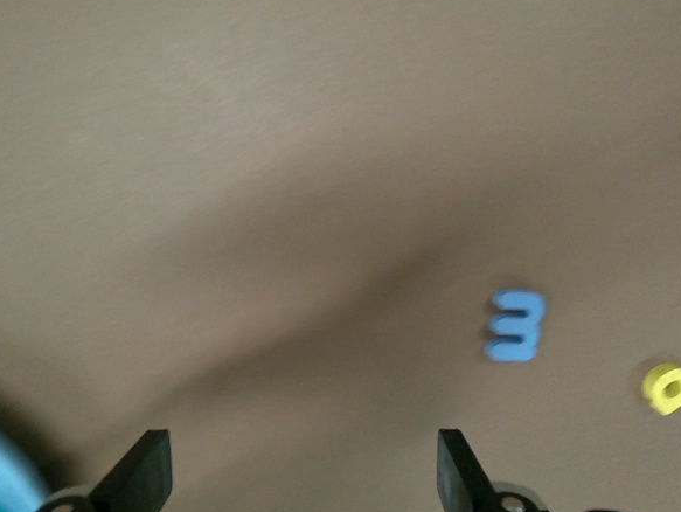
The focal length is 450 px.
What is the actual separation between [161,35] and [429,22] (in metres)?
0.116

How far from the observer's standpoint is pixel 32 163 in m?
0.191

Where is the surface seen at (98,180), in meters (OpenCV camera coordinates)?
(-0.106, -0.033, 0.197)

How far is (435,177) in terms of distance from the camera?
217 mm

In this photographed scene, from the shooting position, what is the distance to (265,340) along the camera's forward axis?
0.220 metres

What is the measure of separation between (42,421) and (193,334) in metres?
0.083

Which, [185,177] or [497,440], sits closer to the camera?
[185,177]

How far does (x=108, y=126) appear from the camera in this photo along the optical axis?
0.634ft

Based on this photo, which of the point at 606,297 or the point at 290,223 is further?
the point at 606,297

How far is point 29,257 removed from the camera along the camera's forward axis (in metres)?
0.198

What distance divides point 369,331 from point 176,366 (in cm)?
9.6

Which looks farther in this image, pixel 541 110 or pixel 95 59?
pixel 541 110

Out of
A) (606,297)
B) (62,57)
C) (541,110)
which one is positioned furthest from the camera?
(606,297)

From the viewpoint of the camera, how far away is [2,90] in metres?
0.185

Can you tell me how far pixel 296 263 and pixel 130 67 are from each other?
0.110 metres

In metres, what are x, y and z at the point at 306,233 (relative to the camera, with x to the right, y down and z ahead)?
(-0.016, -0.011, 0.213)

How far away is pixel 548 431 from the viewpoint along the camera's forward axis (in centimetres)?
25.3

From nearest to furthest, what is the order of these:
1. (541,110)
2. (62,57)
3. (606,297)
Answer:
(62,57) → (541,110) → (606,297)

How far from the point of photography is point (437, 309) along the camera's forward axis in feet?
0.754

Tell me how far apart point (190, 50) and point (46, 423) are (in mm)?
185

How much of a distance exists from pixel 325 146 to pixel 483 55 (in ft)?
0.275

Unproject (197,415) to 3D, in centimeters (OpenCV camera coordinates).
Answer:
(-7.1, 7.9, 22.2)

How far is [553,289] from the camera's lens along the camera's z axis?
237 mm
